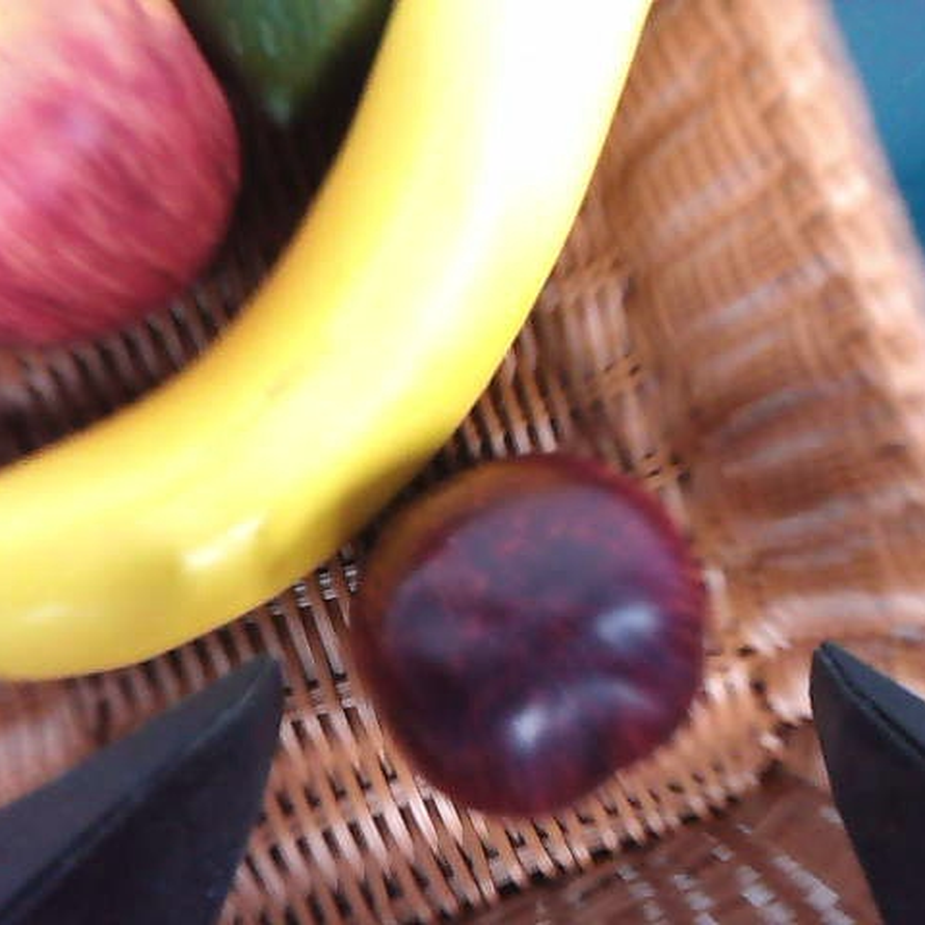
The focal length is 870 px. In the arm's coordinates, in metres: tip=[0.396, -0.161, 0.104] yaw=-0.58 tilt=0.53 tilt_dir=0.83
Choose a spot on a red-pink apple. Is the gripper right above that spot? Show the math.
Red-pink apple: pixel (64, 174)
Going straight down, the gripper lands at: (556, 672)
Gap right in the image ≈ -0.070 m
Gap up in the image ≈ 0.071 m
Image right, in the arm's axes = (cos(yaw), sin(yaw)) = (cos(-0.58), sin(-0.58)) = (0.836, -0.548)
Image up, in the arm's axes = (-sin(yaw), cos(yaw)) = (0.548, 0.836)
Move = gap right × image right + gap up × image up = -0.070 × (0.836, -0.548) + 0.071 × (0.548, 0.836) = (-0.020, 0.098) m
Goal = tip + move = (0.396, -0.161) + (-0.020, 0.098) = (0.376, -0.063) m
Distance to move = √((-0.020)² + 0.098²) = 0.100 m
Lined up (within 0.02 m)? 0.100 ≥ 0.02, so no
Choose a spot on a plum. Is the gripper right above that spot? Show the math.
Plum: pixel (536, 633)
Going straight down, the gripper lands at: (556, 672)
Gap right in the image ≈ -0.003 m
Gap up in the image ≈ 0.005 m
Image right, in the arm's axes = (cos(yaw), sin(yaw)) = (cos(-0.58), sin(-0.58)) = (0.836, -0.548)
Image up, in the arm's axes = (-sin(yaw), cos(yaw)) = (0.548, 0.836)
Move = gap right × image right + gap up × image up = -0.003 × (0.836, -0.548) + 0.005 × (0.548, 0.836) = (0.000, 0.006) m
Goal = tip + move = (0.396, -0.161) + (0.000, 0.006) = (0.396, -0.155) m
Distance to move = √(0.000² + 0.006²) = 0.006 m
Lined up (within 0.02 m)? 0.006 < 0.02, so yes
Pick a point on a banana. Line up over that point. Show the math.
Banana: pixel (334, 369)
Going straight down, the gripper lands at: (556, 672)
Gap right in the image ≈ -0.035 m
Gap up in the image ≈ 0.049 m
Image right, in the arm's axes = (cos(yaw), sin(yaw)) = (cos(-0.58), sin(-0.58)) = (0.836, -0.548)
Image up, in the arm's axes = (-sin(yaw), cos(yaw)) = (0.548, 0.836)
Move = gap right × image right + gap up × image up = -0.035 × (0.836, -0.548) + 0.049 × (0.548, 0.836) = (-0.002, 0.060) m
Goal = tip + move = (0.396, -0.161) + (-0.002, 0.060) = (0.394, -0.101) m
Distance to move = √((-0.002)² + 0.060²) = 0.060 m
Lined up to begin with (within 0.02 m)? 0.060 ≥ 0.02, so no
